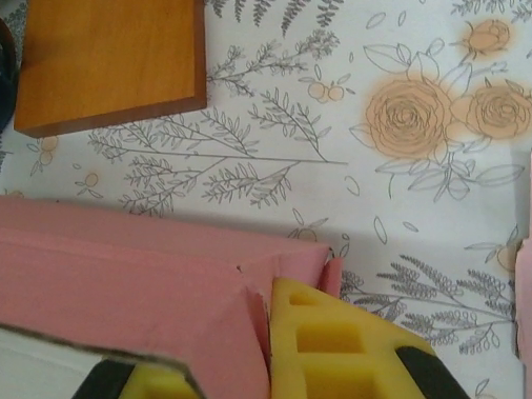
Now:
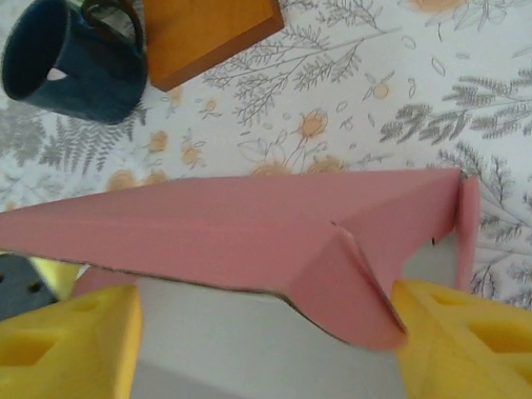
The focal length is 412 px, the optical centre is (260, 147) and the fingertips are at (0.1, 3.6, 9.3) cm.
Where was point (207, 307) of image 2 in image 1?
out of view
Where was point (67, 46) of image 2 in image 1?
out of view
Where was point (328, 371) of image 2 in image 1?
out of view
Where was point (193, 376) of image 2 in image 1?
out of view
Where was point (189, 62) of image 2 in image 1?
[73, 118]
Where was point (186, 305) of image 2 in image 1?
out of view
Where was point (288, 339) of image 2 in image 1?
out of view
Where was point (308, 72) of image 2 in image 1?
[224, 179]
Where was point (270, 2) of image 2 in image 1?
[195, 76]
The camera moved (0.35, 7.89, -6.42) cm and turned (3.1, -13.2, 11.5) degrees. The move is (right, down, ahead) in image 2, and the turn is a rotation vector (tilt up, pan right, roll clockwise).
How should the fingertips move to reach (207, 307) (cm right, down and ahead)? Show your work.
Same point in image 1: out of view, so can't triangulate
Estimated depth ≈ 26.8 cm
Right of the camera = (x - centre x) * depth / focal length = (207 - 260) * 26.8 / 412 = -3.4 cm
Down from the camera = (y - centre y) * depth / focal length = (307 - 147) * 26.8 / 412 = 10.4 cm
From the fingertips = (right, down, depth) - fingertips = (-3.4, 10.4, 26.8) - (0.1, 3.6, 9.3) = (-3.5, 6.8, 17.5) cm
Between the fingers? no
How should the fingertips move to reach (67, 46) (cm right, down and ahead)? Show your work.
Same point in image 1: out of view, so can't triangulate
Estimated depth ≈ 29.5 cm
Right of the camera = (x - centre x) * depth / focal length = (67 - 260) * 29.5 / 412 = -13.8 cm
Down from the camera = (y - centre y) * depth / focal length = (46 - 147) * 29.5 / 412 = -7.2 cm
From the fingertips = (right, down, depth) - fingertips = (-13.8, -7.2, 29.5) - (0.1, 3.6, 9.3) = (-13.9, -10.8, 20.2) cm
Between the fingers? no
